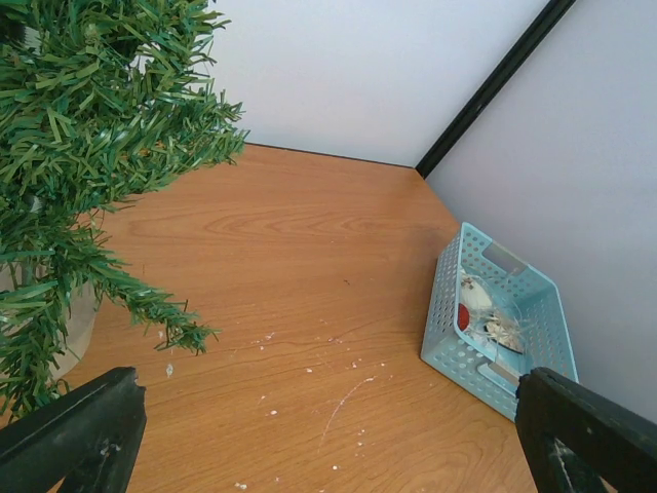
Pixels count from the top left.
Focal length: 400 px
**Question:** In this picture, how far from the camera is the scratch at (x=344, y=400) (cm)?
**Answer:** 45 cm.

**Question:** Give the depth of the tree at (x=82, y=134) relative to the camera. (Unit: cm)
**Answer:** 19 cm.

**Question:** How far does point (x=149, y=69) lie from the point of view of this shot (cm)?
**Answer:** 19 cm.

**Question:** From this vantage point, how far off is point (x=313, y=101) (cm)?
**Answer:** 72 cm.

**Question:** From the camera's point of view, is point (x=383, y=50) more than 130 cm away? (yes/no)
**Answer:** No.

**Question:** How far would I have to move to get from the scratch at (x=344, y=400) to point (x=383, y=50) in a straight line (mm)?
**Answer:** 576 mm.

